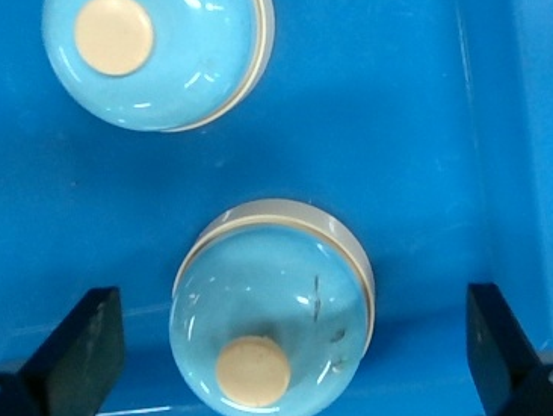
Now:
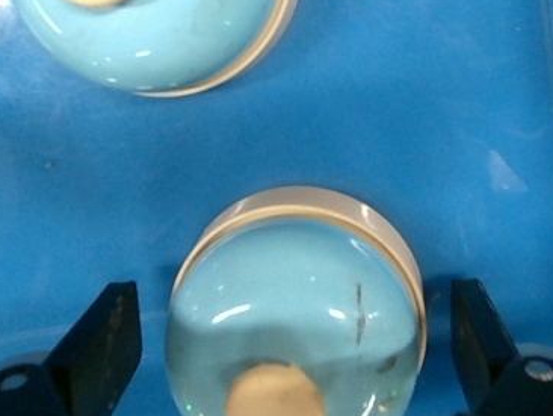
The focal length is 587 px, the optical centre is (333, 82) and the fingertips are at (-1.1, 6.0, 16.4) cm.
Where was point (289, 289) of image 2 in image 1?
[264, 281]
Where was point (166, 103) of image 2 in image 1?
[169, 135]
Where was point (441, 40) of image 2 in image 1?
[383, 63]
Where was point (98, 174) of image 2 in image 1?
[114, 190]
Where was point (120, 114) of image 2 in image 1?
[132, 142]
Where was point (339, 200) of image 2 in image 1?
[306, 211]
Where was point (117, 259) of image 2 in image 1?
[130, 258]
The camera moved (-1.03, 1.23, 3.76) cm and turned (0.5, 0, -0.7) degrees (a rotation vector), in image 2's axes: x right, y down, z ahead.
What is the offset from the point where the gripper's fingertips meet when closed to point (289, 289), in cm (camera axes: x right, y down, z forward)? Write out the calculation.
Match in image 1: (264, 281)
Lens distortion: small
With the camera's turn undone = (264, 281) rotated by (-0.5, 0, 0.7) degrees = (261, 286)
Parallax in x = 261 − 289 = -28 px
Pixels from centre = 261 − 333 = -72 px
Depth = (focal length × move right − pixels from centre × move ahead) / parallax = (587 × (-1.03) − (-72) × 3.76) / (-28) = (-604.61 − (-270.72)) / (-28) = -333.89 / (-28) = 11.9 cm
Right of the camera = (x − centre x) × depth / focal length = (289 − 333) × 11.9 / 587 = -0.9 cm
Down from the camera = (y − centre y) × depth / focal length = (289 − 82) × 11.9 / 587 = 4.2 cm
Offset = (right, down, depth) − fingertips = (-0.9, 4.2, 11.9) − (-1.1, 6.0, 16.4) = (0.2, -1.8, -4.5) cm
If I closed now, would that point be between the fingertips? no
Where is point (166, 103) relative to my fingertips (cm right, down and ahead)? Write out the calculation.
Match in image 1: (169, 135)
Lens distortion: small
With the camera's turn undone = (169, 135) rotated by (-0.5, 0, 0.7) degrees = (168, 138)
Parallax in y = 138 − 103 = 35 px
Pixels from centre = 138 − 82 = 56 px
Depth = (focal length × move down − pixels from centre × move ahead) / parallax = (587 × 1.23 − 56 × 3.76) / 35 = (722.01 − 210.56) / 35 = 511.45 / 35 = 14.6 cm
Right of the camera = (x − centre x) × depth / focal length = (166 − 333) × 14.6 / 587 = -4.2 cm
Down from the camera = (y − centre y) × depth / focal length = (103 − 82) × 14.6 / 587 = 0.5 cm
Offset = (right, down, depth) − fingertips = (-4.2, 0.5, 14.6) − (-1.1, 6.0, 16.4) = (-3.1, -5.5, -1.8) cm
If I closed now, would that point be between the fingertips? no
